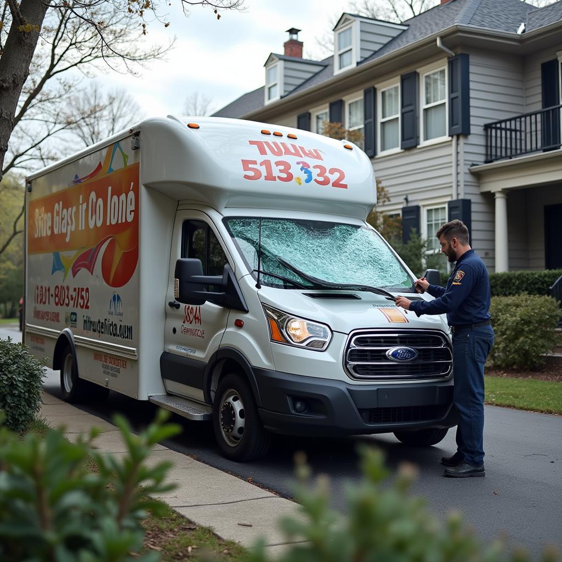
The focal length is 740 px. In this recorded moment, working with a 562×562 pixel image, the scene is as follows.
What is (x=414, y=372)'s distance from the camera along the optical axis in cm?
623

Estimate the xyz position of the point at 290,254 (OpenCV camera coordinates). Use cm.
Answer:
(9, -24, 681)

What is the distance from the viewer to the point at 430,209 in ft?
63.6

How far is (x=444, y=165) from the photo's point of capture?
18.6 metres

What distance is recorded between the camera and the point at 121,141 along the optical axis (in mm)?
8203

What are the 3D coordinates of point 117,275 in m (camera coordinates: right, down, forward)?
(-1.81, -0.06, 8.23)

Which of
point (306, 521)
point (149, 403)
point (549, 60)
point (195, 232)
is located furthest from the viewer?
point (549, 60)

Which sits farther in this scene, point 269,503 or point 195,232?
point 195,232

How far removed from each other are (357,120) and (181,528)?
60.9 ft

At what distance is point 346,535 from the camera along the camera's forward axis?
149cm

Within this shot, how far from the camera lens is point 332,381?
592 centimetres

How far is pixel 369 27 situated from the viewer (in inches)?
869

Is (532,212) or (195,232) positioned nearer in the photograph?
(195,232)

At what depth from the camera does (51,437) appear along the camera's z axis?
1839mm

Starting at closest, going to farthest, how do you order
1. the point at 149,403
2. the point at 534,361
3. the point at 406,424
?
the point at 406,424 → the point at 149,403 → the point at 534,361

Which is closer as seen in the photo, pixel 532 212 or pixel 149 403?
pixel 149 403

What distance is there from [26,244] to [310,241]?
6448mm

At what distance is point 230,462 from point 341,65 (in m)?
17.9

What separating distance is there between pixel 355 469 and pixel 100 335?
369cm

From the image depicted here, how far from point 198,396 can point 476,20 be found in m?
14.8

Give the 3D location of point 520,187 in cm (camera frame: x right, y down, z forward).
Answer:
(558, -217, 1734)

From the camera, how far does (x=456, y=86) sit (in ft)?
59.1

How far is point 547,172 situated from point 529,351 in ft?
17.1
